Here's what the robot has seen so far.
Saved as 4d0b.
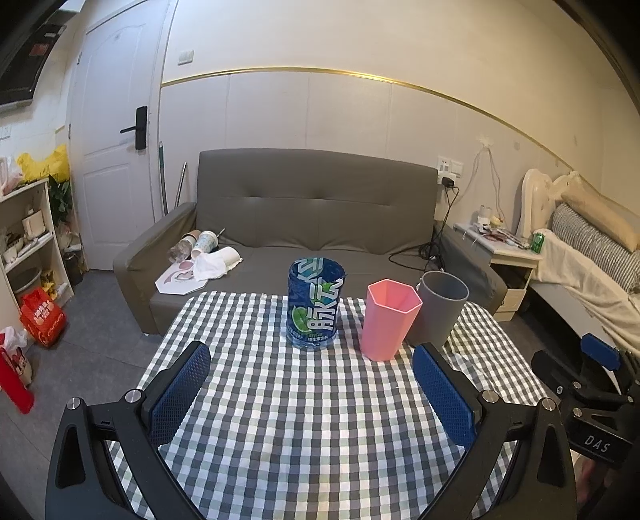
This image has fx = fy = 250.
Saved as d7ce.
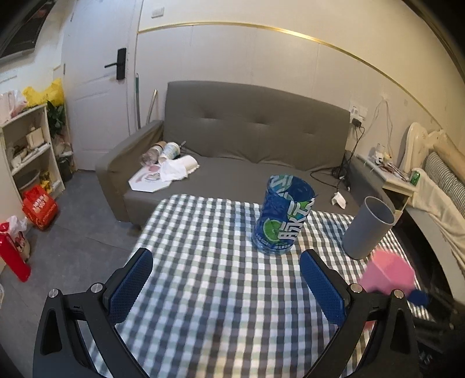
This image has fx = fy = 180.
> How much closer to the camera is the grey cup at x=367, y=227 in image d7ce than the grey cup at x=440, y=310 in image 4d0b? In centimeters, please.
6.3
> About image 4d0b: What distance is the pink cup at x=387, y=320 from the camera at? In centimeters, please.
26.5
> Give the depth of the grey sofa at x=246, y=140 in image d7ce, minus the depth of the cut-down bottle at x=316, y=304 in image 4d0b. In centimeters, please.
70.3
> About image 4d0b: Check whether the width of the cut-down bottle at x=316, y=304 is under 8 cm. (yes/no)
yes
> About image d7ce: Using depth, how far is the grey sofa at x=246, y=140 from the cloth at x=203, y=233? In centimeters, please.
81.1
